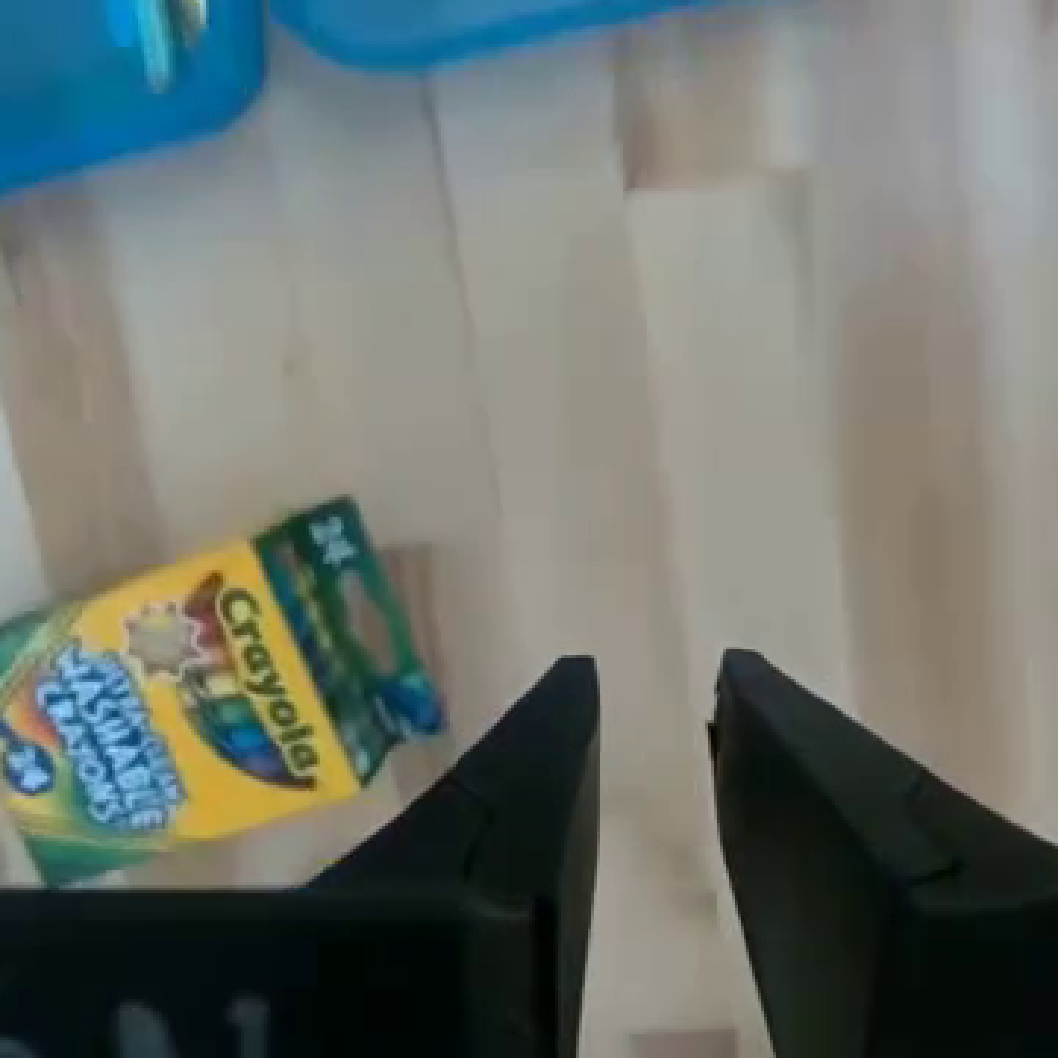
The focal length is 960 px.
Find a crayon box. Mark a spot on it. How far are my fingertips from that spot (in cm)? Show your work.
Where the fingertips would meet: at (655, 695), depth ≈ 10.9 cm
Crayon box: at (186, 721), depth ≈ 24.5 cm
Forward = object depth - fingertip depth = 24.5 - 10.9 = 13.6 cm
Right of the fingertips ≈ -10.7 cm
Down from the fingertips ≈ 3.0 cm
Straight-line distance = √(forward² + right² + down²) = √(13.6² + (-10.7)² + 3.0²) = 17.6 cm
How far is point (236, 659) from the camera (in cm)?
24.0
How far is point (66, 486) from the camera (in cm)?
26.6
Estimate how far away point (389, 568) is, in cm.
26.3
